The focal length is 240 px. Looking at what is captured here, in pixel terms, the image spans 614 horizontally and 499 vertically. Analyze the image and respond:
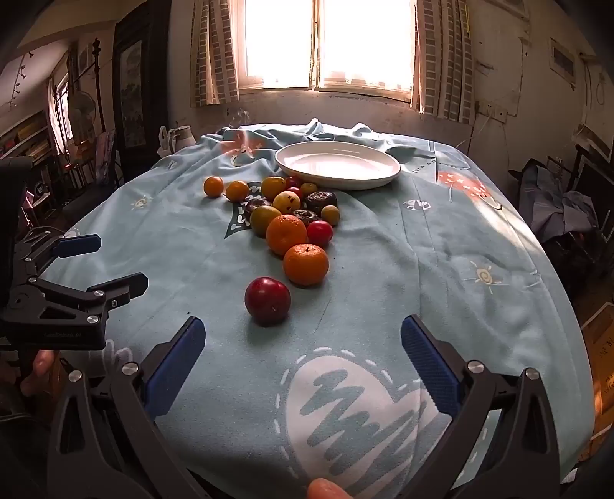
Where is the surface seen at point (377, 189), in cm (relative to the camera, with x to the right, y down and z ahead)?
(12.9, -10.8, 39.3)

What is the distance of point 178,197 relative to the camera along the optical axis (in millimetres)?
389

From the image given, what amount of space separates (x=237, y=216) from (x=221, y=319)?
7.21 inches

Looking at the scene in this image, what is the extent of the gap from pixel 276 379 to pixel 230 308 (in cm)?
8.8

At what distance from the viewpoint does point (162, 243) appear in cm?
28.9

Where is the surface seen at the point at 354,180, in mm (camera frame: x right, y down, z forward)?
(79, -110, 355)

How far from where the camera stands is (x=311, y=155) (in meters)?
0.52

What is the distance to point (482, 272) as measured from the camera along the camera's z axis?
0.743 ft

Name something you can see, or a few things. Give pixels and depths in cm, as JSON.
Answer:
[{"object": "dark red plum", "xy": [268, 300], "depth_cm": 18.6}]

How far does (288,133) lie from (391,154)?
0.28 metres

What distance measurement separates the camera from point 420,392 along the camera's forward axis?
0.428ft

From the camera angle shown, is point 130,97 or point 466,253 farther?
point 130,97

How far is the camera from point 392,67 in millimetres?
900

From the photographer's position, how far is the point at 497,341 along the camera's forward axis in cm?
15.4

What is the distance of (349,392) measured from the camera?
0.14 m

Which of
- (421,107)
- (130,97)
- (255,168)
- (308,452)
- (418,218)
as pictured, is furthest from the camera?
(130,97)

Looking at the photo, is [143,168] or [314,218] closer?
[314,218]

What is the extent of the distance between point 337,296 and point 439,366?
0.490 ft
